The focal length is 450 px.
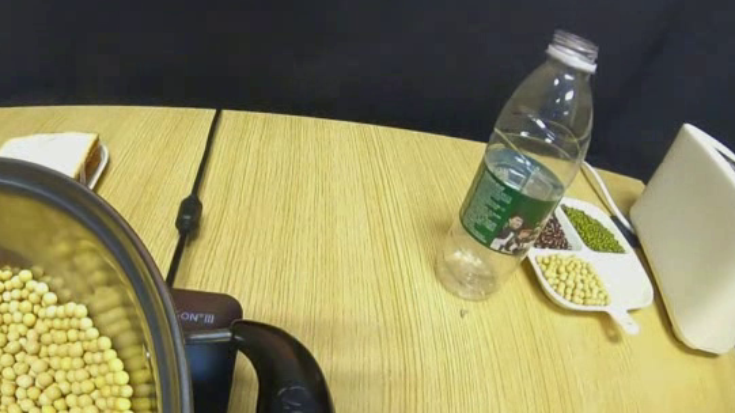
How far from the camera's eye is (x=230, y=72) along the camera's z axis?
0.542 meters

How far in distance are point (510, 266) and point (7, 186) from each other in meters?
0.340

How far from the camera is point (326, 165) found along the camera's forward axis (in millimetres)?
526

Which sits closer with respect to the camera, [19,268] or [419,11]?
[19,268]

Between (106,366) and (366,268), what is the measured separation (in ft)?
0.912

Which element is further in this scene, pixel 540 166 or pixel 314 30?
pixel 314 30

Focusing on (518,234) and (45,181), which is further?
(518,234)

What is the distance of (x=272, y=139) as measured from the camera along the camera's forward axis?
54.5 centimetres

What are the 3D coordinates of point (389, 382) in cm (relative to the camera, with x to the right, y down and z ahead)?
(2.4, 14.4, 30.1)

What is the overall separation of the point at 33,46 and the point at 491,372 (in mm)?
708

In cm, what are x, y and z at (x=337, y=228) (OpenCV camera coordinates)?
(-3.0, 2.5, 43.5)

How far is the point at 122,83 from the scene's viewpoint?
1.739 feet

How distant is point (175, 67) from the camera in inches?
20.71

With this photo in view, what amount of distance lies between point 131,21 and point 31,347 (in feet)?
1.667

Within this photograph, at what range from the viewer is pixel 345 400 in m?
0.278

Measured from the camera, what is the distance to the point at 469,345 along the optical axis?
0.348 metres

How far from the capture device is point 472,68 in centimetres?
56.8

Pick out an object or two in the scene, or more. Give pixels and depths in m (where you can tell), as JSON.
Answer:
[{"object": "plastic bottle", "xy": [521, 171], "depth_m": 0.279}, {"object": "white box", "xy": [715, 239]}, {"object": "wooden table", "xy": [396, 389], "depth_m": 0.297}, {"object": "black induction cooktop", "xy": [207, 360]}]
